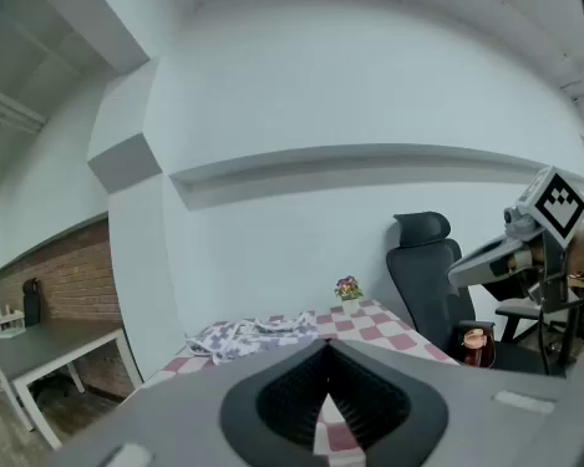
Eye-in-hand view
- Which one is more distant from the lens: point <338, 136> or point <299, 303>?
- Point <299, 303>.
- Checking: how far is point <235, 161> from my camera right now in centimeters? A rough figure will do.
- 83 centimetres.
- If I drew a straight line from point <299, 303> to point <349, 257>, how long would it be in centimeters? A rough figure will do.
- 34 centimetres.
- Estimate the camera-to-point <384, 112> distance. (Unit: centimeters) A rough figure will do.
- 75 centimetres.
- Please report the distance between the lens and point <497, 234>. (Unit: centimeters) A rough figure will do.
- 81 centimetres.
